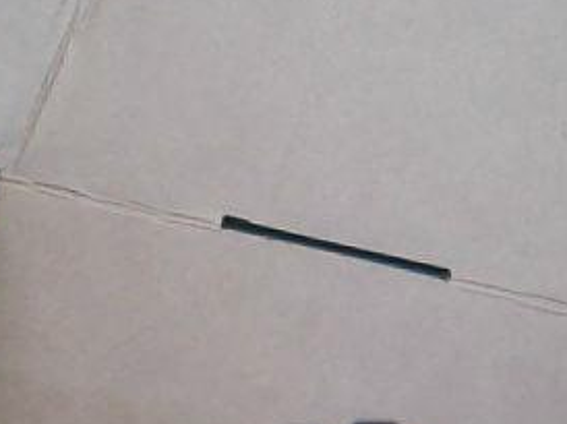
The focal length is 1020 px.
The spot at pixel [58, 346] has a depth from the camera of 24.8 centimeters.
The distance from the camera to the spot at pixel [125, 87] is 27.6 centimeters.
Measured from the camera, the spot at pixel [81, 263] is 25.6 centimeters away.
